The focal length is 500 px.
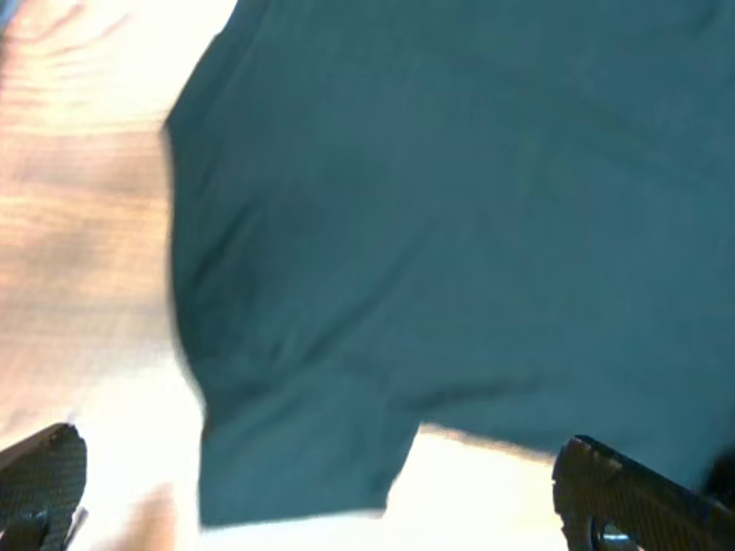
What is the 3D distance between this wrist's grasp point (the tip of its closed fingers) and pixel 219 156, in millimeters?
282

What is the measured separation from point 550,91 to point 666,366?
273 mm

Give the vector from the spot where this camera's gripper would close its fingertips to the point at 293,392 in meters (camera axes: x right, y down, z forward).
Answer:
(-0.050, 0.058, 0.292)

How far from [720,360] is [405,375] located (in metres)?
0.30

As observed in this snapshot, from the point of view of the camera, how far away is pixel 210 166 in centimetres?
33.5

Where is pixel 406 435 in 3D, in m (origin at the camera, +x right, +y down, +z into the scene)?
(0.032, 0.135, 0.422)

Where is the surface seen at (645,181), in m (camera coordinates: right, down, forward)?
(0.225, -0.077, 0.424)

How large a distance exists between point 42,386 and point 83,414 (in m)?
0.04

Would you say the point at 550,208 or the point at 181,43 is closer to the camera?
the point at 181,43

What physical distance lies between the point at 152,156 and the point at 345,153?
0.436ft

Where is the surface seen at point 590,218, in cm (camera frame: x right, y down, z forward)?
(17.9, -4.6, 41.9)

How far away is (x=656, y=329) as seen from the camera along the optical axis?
1.511 feet

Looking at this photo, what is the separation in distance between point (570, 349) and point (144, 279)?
13.88 inches

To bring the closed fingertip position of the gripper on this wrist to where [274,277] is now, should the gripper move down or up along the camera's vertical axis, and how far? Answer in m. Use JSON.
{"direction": "up", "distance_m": 0.032}

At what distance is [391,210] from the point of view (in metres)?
0.38

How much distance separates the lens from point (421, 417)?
1.382ft

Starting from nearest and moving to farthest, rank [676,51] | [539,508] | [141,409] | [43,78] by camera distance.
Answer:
1. [43,78]
2. [141,409]
3. [676,51]
4. [539,508]

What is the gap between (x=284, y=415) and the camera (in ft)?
1.28

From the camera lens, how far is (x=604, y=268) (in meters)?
0.43

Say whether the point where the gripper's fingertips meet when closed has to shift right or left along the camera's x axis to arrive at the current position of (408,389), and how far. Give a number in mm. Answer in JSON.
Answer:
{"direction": "right", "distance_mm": 42}

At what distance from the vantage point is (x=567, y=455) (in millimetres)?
97

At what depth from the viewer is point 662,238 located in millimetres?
440

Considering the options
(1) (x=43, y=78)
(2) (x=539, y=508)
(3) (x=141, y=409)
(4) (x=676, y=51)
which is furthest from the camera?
(2) (x=539, y=508)

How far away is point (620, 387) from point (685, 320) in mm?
82

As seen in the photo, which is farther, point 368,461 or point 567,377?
point 567,377

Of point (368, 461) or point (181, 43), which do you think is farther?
point (368, 461)

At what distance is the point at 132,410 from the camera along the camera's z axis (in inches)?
14.12
